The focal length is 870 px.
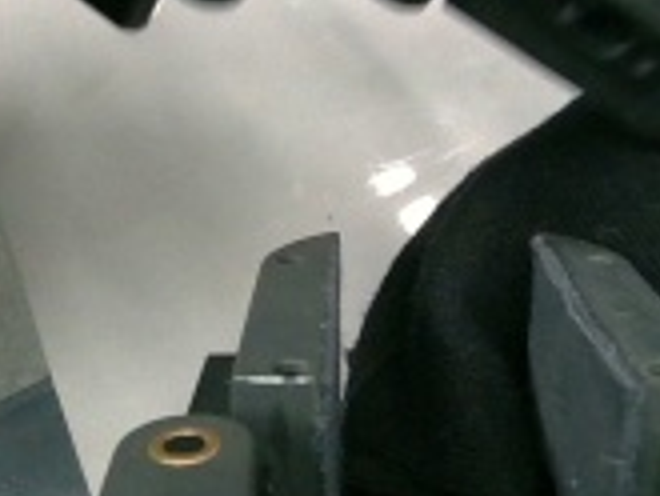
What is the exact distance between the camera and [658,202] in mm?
94

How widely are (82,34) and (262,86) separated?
2.06 inches

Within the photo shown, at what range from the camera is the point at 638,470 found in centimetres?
6.5

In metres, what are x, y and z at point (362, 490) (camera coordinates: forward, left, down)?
(0.090, -0.003, 0.025)

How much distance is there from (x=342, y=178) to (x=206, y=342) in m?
0.042

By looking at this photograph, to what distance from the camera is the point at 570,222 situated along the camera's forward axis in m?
0.096

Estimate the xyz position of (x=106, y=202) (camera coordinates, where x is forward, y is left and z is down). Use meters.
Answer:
(0.181, 0.046, -0.009)

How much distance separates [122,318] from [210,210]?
0.028 meters

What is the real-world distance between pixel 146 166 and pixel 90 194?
0.50 inches

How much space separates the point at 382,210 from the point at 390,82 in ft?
0.111

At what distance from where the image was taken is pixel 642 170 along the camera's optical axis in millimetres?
96

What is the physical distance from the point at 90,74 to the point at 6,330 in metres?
0.067

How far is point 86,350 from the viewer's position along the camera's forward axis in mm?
161

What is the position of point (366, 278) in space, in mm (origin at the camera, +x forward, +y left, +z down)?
(158, -7, 5)

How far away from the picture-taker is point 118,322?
16.3 centimetres

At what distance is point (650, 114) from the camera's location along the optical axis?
9.3 centimetres

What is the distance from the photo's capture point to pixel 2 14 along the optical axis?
0.731 feet

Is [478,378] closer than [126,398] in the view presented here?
Yes

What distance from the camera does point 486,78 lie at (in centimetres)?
18.1
